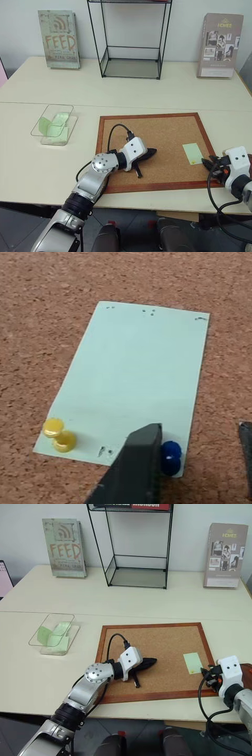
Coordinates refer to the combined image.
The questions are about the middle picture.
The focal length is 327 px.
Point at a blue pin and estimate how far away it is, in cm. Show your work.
Position in the image: (170, 456)
Endpoints: (171, 441), (171, 476)
Span in pixels = 476 − 441 = 35 px
True span ≈ 1.1 cm
Distance from the camera = focal length × true span / span in pixels = 327 × 1.1 / 35 = 10.3 cm
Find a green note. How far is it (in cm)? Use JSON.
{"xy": [135, 382], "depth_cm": 12.5}
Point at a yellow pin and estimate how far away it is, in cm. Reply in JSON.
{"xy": [57, 435], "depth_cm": 10.1}
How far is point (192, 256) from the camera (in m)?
0.168
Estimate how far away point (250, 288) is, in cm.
15.4
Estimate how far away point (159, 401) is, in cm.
12.0
